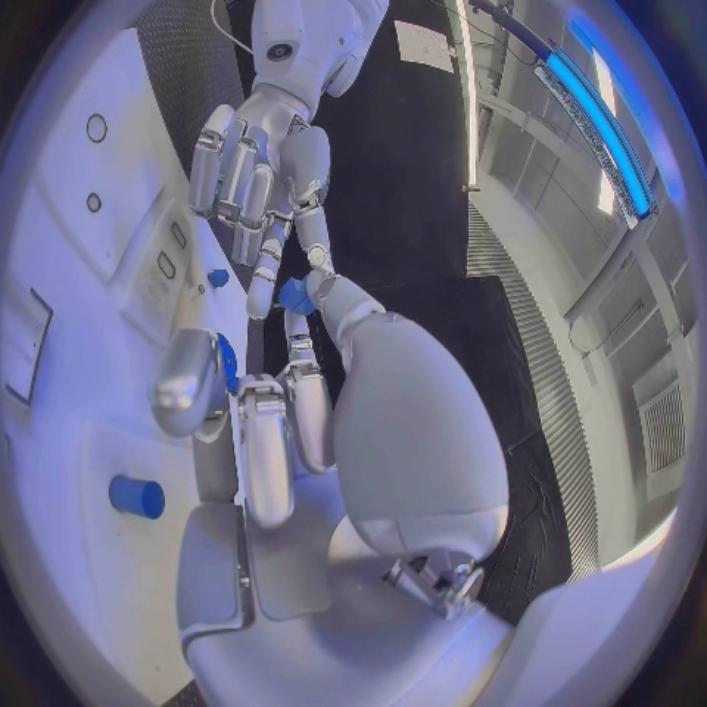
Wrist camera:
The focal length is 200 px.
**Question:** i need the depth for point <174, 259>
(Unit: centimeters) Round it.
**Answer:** Approx. 14 centimeters

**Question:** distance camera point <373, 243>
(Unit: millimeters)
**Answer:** Approx. 946 millimeters

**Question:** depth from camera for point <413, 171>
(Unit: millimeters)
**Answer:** Approx. 785 millimeters

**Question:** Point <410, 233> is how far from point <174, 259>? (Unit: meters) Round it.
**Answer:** Approx. 1.04 meters

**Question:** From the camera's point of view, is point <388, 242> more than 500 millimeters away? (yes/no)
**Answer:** Yes

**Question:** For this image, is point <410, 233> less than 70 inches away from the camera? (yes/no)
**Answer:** Yes

